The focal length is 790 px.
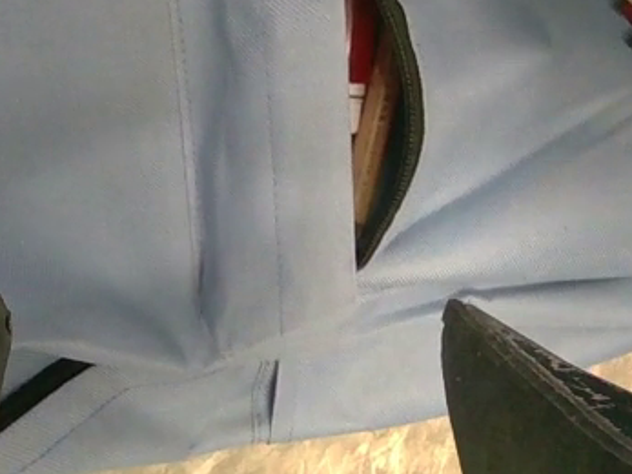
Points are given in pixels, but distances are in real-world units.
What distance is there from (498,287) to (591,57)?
8.8cm

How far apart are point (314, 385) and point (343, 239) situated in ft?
0.32

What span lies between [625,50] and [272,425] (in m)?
0.19

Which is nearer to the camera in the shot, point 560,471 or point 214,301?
point 560,471

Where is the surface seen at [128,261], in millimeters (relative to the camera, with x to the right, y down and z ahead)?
(-61, 8, 252)

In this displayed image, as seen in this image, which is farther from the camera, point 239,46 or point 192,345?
point 192,345

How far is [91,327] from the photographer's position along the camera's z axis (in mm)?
227

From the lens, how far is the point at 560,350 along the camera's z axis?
332mm

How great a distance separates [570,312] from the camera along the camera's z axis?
320 millimetres

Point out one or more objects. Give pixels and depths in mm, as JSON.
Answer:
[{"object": "short open slit", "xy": [383, 128], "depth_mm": 234}]

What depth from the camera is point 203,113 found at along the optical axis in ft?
0.82

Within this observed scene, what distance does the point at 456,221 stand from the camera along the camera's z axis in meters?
0.28

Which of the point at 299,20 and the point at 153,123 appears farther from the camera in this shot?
the point at 153,123

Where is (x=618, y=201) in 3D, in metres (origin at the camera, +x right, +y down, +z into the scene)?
(0.106, -0.013, 0.286)

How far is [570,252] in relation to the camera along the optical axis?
0.29 metres

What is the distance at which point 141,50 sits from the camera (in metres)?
0.24

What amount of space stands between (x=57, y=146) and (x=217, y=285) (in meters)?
0.07

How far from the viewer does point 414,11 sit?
22.4cm
